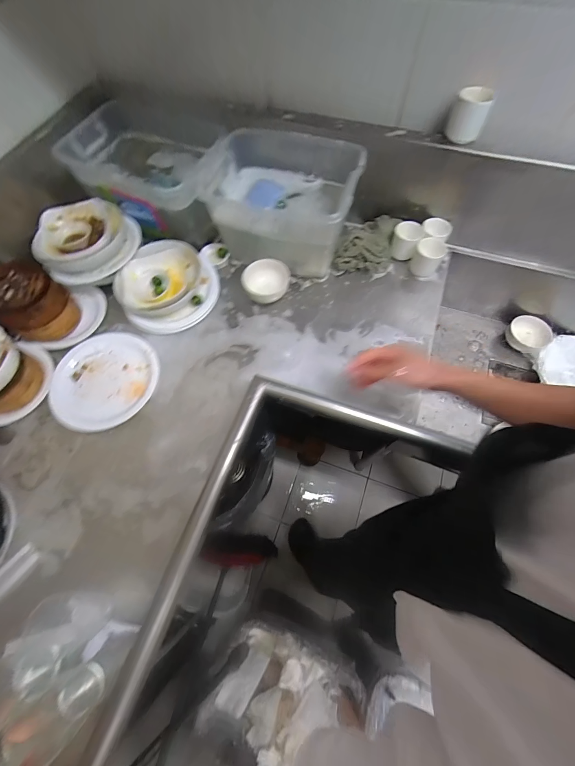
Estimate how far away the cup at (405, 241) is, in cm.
73.7
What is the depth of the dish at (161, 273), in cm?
71.2
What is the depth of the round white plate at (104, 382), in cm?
64.8
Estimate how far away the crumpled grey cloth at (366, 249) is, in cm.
75.5
